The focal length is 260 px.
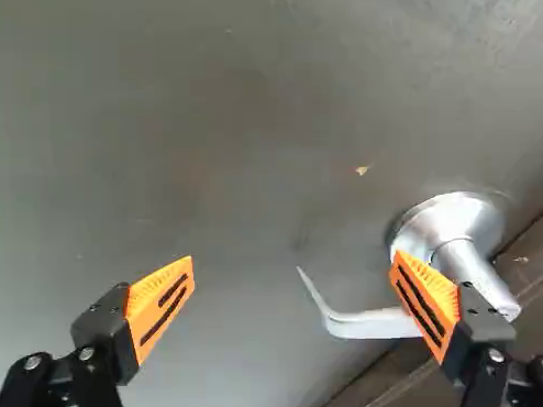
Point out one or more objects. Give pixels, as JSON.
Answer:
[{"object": "lever handle", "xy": [365, 326]}]

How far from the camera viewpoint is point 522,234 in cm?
19.2

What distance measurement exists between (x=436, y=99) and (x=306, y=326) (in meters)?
0.23

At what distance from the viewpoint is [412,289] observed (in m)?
0.15

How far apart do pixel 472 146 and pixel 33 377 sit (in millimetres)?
247

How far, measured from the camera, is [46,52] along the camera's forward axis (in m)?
0.14

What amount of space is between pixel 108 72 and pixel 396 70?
0.512 feet

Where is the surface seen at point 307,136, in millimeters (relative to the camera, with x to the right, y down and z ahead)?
(22, -41, 161)

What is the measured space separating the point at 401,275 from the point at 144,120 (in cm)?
18.6

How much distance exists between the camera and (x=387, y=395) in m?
0.28

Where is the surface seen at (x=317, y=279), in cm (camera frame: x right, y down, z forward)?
(4.1, 6.8, 23.2)

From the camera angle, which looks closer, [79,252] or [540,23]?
[540,23]

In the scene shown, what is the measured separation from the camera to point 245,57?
5.47 inches

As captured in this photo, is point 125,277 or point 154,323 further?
point 125,277

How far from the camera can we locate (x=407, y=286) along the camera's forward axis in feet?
0.51

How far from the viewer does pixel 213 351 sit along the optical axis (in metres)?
0.30

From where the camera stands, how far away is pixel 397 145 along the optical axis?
16.2cm
